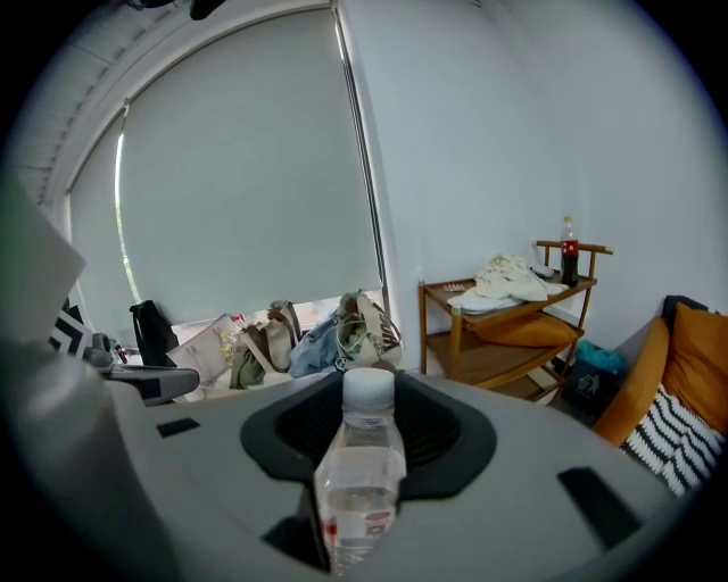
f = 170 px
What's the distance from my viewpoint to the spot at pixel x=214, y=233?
About 65.4 cm

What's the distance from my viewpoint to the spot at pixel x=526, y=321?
About 47.1 cm

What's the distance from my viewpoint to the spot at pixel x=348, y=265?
About 77.9 cm

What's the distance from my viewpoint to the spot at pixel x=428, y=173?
About 49.9 cm

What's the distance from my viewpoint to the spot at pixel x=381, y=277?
About 81.7 cm

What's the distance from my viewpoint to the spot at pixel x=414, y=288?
About 60.7 cm

